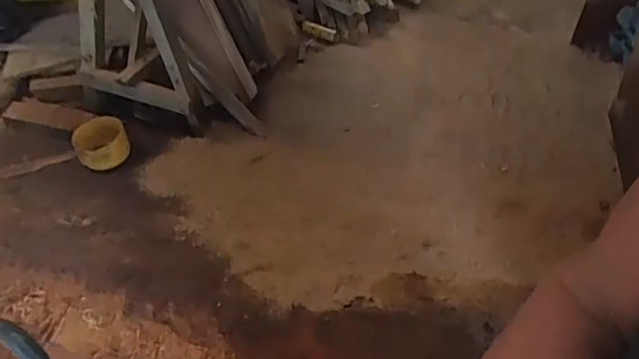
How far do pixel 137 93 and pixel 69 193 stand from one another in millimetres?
369

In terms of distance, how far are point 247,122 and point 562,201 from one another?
41.07 inches

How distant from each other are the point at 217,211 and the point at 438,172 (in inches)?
27.00

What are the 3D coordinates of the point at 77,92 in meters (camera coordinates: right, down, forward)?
(-0.789, -0.285, 1.825)

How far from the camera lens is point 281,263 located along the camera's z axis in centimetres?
146.3

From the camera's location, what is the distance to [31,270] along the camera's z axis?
1.491 metres

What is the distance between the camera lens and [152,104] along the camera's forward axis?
5.827 feet

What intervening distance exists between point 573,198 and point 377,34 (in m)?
1.089

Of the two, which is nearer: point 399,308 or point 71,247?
point 399,308

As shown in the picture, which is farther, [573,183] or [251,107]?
[251,107]

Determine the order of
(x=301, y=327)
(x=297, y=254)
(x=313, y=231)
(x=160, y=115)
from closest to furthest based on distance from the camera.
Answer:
(x=301, y=327) < (x=297, y=254) < (x=313, y=231) < (x=160, y=115)

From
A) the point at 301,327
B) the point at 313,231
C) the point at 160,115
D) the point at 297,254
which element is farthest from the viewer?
the point at 160,115

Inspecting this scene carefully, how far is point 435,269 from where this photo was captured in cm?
146.2

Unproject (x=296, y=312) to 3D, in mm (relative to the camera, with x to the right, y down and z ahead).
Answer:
(-54, 310, 1303)

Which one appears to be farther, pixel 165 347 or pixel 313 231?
pixel 313 231

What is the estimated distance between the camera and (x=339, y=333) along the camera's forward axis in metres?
1.264

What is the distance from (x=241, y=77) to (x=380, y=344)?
1.079 metres

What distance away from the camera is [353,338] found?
1246 millimetres

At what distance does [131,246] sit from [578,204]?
133.1 centimetres

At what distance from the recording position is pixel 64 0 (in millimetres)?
2073

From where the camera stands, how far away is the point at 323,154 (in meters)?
1.734

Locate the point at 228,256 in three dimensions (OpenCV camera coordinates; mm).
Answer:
(-242, 205, 1492)

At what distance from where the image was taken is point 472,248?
153.5cm
